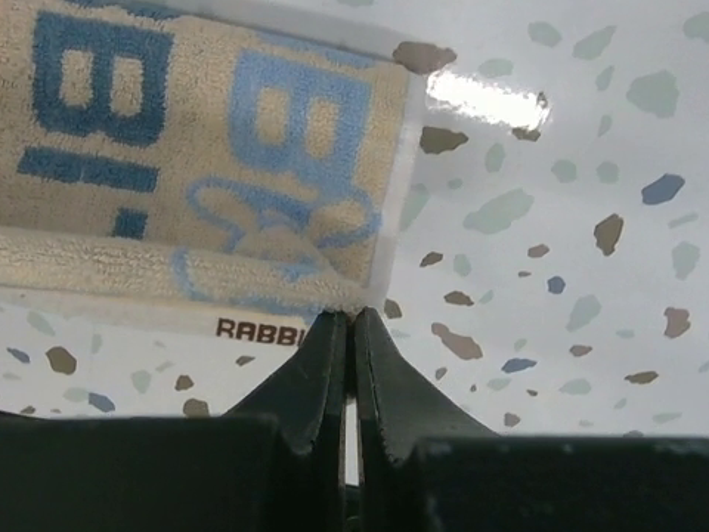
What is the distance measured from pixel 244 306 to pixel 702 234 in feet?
0.63

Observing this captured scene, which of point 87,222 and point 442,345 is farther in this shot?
point 442,345

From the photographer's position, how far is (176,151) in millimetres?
186

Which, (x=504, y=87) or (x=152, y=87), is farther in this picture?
(x=504, y=87)

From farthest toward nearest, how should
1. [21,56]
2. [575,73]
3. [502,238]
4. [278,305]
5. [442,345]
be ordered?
1. [442,345]
2. [502,238]
3. [575,73]
4. [21,56]
5. [278,305]

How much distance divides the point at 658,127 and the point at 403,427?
18.1 cm

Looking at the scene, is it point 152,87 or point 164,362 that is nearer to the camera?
point 152,87

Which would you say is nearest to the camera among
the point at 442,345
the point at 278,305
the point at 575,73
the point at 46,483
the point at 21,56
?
the point at 46,483

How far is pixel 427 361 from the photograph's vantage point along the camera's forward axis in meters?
0.28

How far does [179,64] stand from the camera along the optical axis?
0.577 feet

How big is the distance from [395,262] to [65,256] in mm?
140

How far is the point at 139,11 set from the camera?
6.99 inches

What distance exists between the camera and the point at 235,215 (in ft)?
0.64

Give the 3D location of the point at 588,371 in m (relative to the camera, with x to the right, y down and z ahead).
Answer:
(0.113, 0.051, 0.280)

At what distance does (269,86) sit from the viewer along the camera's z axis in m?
0.18

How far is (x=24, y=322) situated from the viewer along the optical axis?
0.27 metres

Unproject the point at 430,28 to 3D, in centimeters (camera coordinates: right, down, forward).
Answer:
(2.5, -7.8, 18.9)

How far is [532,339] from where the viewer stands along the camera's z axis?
26.9 centimetres

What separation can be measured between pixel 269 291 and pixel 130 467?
10.4 cm

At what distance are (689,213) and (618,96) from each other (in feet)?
0.20

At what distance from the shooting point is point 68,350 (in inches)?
11.10

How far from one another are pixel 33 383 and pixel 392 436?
28.4 cm

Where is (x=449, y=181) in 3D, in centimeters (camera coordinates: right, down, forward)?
(3.7, -3.3, 22.2)
